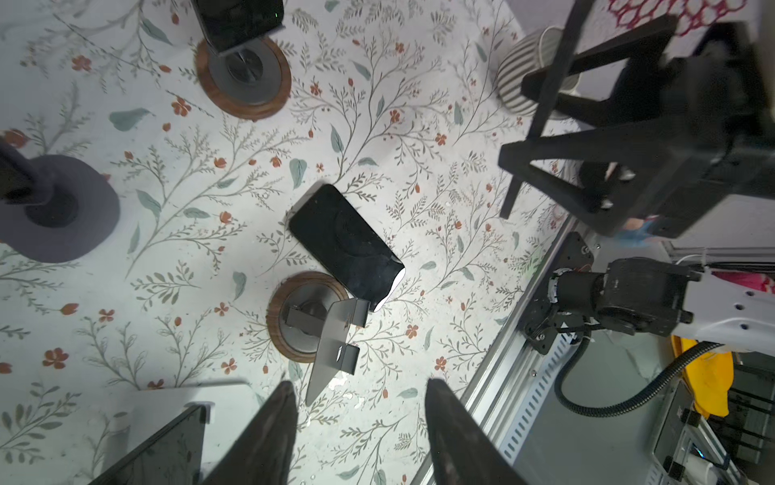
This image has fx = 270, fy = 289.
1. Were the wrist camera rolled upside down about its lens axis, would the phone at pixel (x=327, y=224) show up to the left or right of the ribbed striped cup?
right
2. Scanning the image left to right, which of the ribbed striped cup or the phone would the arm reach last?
the ribbed striped cup
